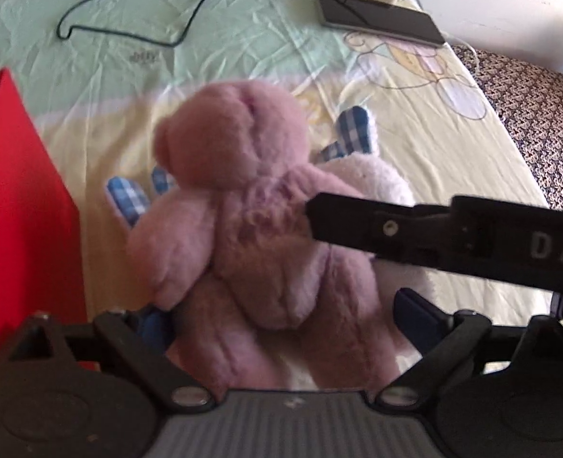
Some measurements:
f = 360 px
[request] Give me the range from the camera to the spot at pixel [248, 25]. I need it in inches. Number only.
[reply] 13.2
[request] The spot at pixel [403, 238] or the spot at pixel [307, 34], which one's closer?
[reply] spot at pixel [403, 238]
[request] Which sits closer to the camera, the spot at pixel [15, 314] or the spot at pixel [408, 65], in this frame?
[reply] spot at pixel [15, 314]
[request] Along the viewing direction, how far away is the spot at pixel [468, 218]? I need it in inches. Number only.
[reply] 3.2
